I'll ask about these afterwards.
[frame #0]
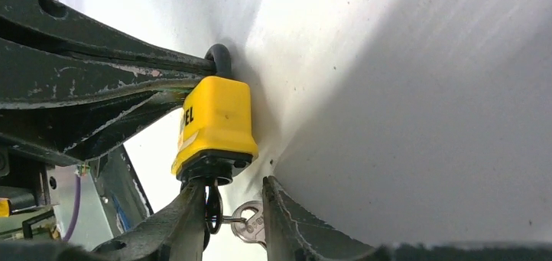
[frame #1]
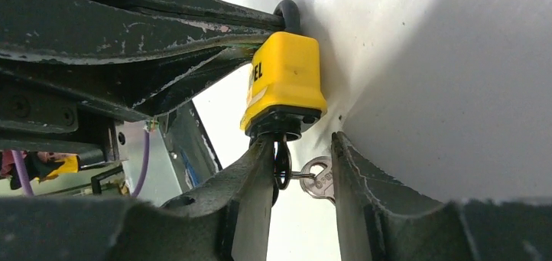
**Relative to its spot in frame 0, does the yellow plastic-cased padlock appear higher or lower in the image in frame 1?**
higher

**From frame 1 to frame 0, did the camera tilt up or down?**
up

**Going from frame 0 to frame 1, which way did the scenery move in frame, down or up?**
up

